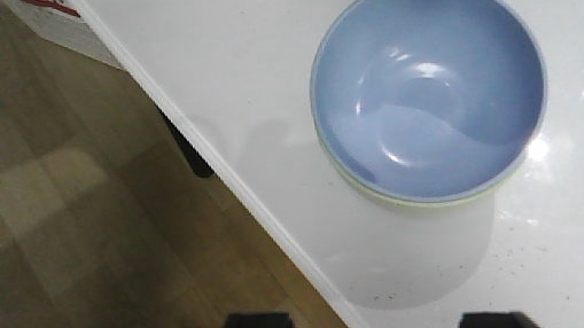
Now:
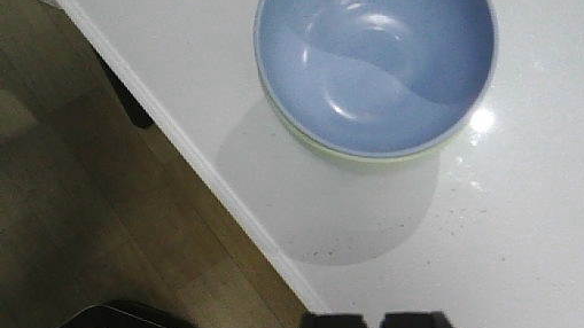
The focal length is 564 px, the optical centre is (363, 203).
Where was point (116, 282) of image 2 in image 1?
out of view
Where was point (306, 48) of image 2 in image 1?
[359, 100]
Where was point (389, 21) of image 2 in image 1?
[437, 68]
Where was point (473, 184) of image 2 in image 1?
[531, 222]
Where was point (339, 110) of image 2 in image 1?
[393, 157]
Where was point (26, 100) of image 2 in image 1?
[98, 157]
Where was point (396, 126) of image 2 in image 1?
[450, 169]
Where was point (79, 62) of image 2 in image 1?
[145, 119]
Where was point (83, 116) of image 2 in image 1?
[149, 169]
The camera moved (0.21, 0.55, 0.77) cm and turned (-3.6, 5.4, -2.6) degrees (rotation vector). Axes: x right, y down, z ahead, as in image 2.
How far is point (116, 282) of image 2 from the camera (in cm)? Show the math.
Match in image 1: out of view, so can't triangulate
Estimated depth ≈ 111.3 cm
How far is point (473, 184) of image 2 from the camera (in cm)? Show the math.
Match in image 1: (531, 222)
Lens distortion: small
Without the rotation = (531, 222) rotated by (3.6, -5.4, 2.6) degrees = (474, 193)
Disparity in y = 193 - 184 = 9 px, too small to triangulate
Estimated depth ≈ 36.7 cm
